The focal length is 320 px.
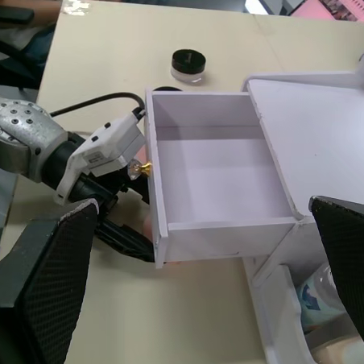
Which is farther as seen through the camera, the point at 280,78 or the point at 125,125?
the point at 280,78

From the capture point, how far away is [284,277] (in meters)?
0.24

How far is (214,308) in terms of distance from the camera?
285mm

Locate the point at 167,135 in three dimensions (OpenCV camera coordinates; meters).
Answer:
(-0.014, -0.044, 0.304)

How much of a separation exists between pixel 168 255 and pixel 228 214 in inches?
2.51

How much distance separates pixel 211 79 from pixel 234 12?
0.882 ft

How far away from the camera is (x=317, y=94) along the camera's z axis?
0.983 ft

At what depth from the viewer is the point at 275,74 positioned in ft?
0.99

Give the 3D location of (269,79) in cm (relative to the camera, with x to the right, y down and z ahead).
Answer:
(8.5, -9.8, 30.5)

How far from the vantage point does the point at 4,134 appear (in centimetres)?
27.2

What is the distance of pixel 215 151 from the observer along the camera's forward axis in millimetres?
299

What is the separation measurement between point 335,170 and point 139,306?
0.20 meters

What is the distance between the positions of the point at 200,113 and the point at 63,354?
0.26 metres

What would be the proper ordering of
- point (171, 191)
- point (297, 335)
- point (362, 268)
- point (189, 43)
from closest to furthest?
point (362, 268), point (297, 335), point (171, 191), point (189, 43)

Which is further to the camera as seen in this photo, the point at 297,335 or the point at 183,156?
the point at 183,156

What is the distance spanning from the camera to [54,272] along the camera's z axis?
0.07 metres

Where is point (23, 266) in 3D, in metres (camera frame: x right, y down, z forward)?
(-0.031, 0.017, 0.062)

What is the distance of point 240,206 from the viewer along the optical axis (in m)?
0.26

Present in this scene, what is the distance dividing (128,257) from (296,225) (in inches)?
6.42

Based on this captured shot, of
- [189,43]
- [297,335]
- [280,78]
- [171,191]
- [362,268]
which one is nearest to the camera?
[362,268]

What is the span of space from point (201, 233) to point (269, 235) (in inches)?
2.01

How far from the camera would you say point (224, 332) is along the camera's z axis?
0.27 meters
